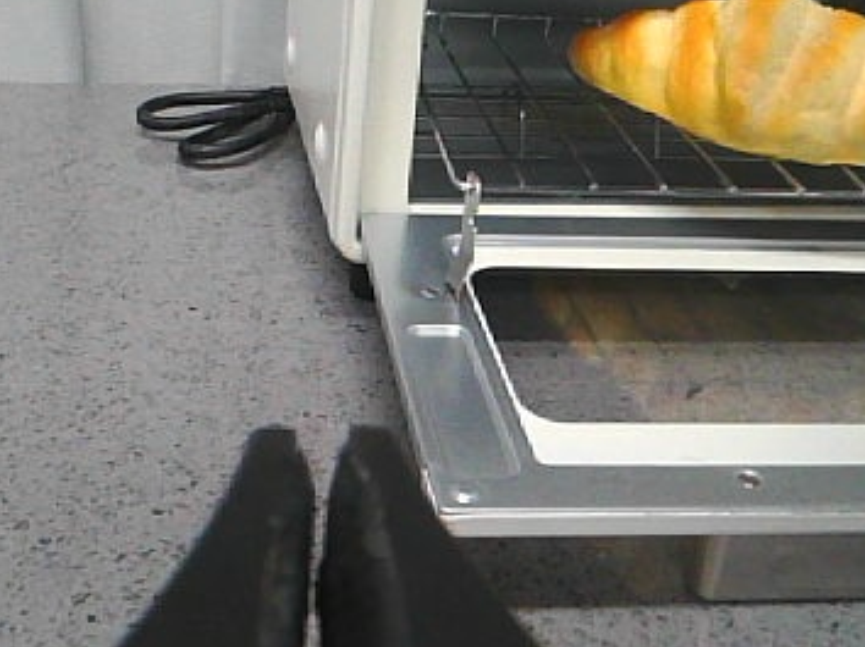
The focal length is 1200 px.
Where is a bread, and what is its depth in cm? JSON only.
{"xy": [770, 74], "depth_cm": 40.5}
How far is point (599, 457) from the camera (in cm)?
31.5
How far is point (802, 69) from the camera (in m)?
0.405
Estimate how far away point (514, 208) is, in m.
0.444
